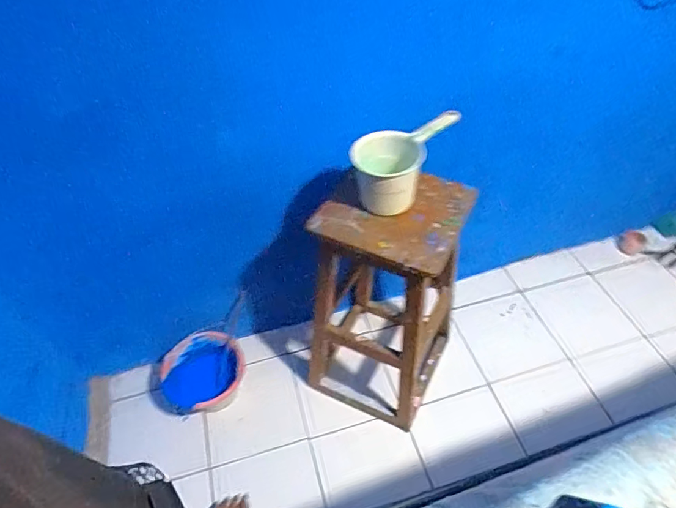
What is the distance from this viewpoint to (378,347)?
3.822 ft

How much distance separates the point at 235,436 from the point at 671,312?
1.506 metres

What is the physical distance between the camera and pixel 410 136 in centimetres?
94.5

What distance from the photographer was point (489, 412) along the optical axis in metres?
1.401

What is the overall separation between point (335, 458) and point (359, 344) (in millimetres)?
410

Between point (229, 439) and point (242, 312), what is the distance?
380 mm

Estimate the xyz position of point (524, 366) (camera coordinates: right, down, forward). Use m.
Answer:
(0.605, 0.363, 1.463)

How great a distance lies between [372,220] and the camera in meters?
0.956

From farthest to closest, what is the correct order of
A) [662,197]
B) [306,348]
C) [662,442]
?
[662,197] > [306,348] > [662,442]

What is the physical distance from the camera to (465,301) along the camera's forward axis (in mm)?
1649

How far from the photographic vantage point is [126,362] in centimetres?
144.0

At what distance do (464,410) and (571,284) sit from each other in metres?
0.656

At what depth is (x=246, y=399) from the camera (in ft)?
4.704

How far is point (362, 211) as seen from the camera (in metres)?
0.978

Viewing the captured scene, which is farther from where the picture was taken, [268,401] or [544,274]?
[544,274]

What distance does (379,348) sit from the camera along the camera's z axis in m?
1.165

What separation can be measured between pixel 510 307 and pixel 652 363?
45.4 centimetres

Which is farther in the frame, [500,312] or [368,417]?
[500,312]

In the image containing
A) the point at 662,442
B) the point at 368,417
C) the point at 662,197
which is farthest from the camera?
the point at 662,197

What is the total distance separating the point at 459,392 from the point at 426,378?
120 millimetres

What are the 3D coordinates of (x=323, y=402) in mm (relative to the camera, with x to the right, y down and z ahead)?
(-45, 466, 1419)

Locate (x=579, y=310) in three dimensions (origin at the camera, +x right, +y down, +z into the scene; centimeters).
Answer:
(85.6, 20.1, 160.4)

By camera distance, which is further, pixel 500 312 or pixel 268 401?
pixel 500 312
